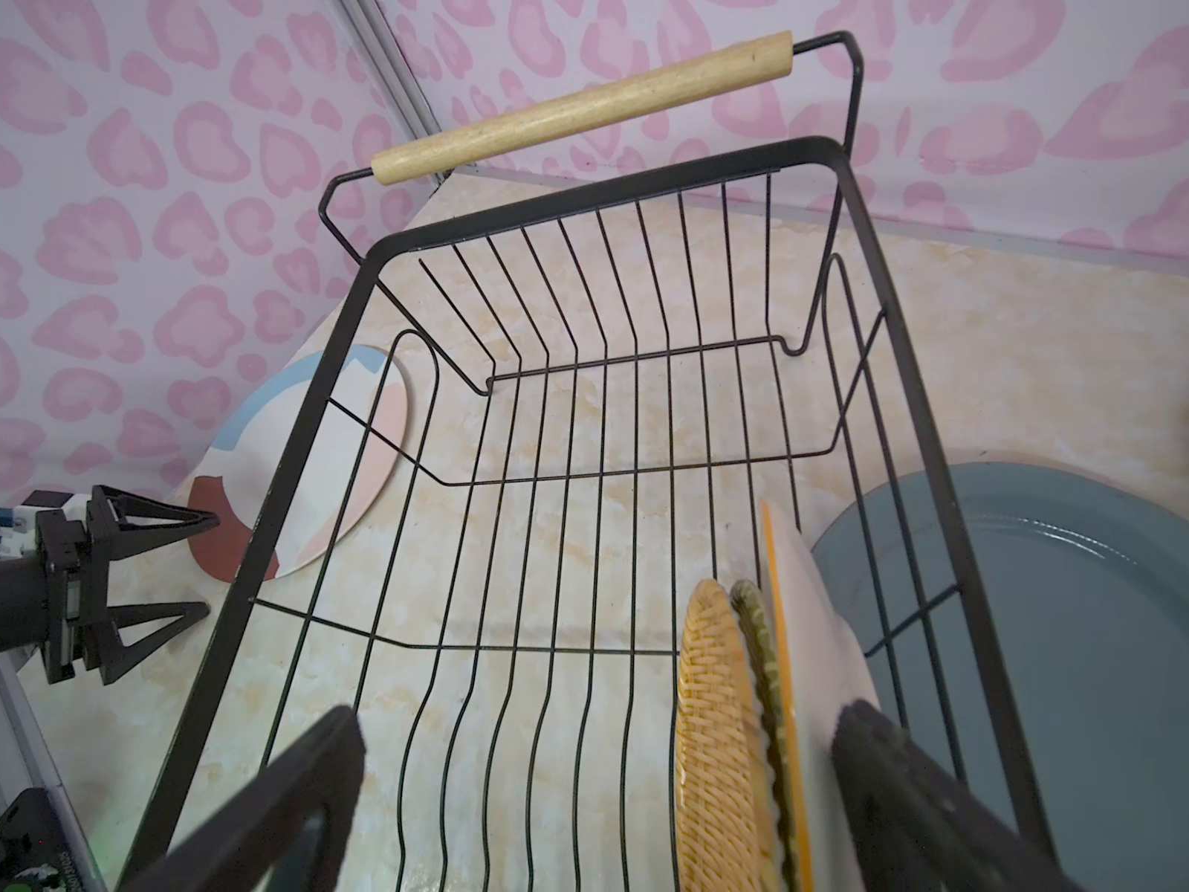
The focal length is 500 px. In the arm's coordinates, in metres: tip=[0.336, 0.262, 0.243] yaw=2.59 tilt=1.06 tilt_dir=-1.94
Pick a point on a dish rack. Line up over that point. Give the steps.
Dish rack: pixel (639, 366)
Where the gripper would land: (712, 768)
Error right in the image ≈ -0.025 m
Error up in the image ≈ 0.279 m
Image right, in the arm's axes = (cos(yaw), sin(yaw)) = (cos(2.59), sin(2.59)) = (-0.852, 0.524)
Image up, in the arm's axes = (-sin(yaw), cos(yaw)) = (-0.524, -0.852)
Move = error right × image right + error up × image up = -0.025 × (-0.852, 0.524) + 0.279 × (-0.524, -0.852) = (-0.125, -0.251) m
Goal = tip + move = (0.336, 0.262) + (-0.125, -0.251) = (0.211, 0.011) m
Distance to move = √((-0.125)² + (-0.251)²) = 0.280 m
Already lined up (within 0.02 m)? 0.280 ≥ 0.02, so no
